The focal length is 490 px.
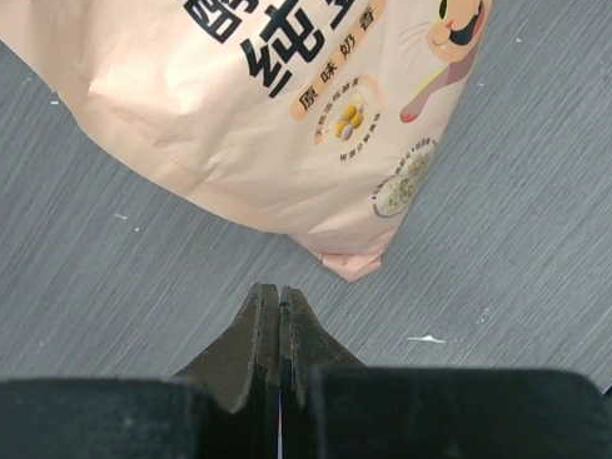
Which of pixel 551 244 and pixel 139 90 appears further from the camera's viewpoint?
pixel 551 244

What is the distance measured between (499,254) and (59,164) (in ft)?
1.114

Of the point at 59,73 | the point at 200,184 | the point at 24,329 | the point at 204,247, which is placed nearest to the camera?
the point at 59,73

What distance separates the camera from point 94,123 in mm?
139

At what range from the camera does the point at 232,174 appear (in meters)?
0.182

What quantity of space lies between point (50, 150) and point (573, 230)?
0.389 m

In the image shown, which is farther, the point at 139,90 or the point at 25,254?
the point at 25,254

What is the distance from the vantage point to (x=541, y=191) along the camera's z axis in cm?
31.1

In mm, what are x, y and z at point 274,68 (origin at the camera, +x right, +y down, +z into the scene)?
(-11, -54, 164)

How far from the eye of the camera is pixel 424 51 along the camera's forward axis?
0.705 ft

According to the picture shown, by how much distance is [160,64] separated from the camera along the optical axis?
145 mm

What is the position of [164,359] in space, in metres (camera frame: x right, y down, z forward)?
(-0.108, 0.099, 0.368)

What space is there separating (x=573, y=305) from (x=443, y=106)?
0.155 meters

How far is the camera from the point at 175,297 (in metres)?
0.367

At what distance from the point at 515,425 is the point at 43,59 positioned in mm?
132

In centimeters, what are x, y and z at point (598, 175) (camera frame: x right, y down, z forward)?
(17.8, -3.3, 30.4)

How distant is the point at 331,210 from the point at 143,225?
7.23 inches

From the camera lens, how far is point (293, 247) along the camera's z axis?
347 millimetres

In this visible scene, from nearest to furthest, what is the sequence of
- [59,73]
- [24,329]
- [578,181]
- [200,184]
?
[59,73]
[200,184]
[578,181]
[24,329]

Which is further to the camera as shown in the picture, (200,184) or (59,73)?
(200,184)

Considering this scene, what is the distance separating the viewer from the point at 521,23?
31.5 centimetres

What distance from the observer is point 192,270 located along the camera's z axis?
364 mm

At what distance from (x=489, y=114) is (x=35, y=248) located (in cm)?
36.1
